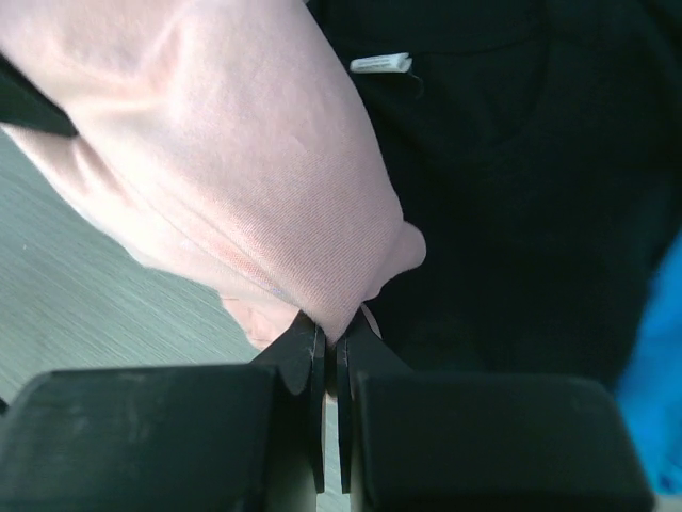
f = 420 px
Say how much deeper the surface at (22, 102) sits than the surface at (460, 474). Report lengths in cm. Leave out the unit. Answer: 15.6
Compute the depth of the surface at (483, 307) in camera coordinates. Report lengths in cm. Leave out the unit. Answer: 18.4
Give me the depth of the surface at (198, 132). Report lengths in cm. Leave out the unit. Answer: 14.1
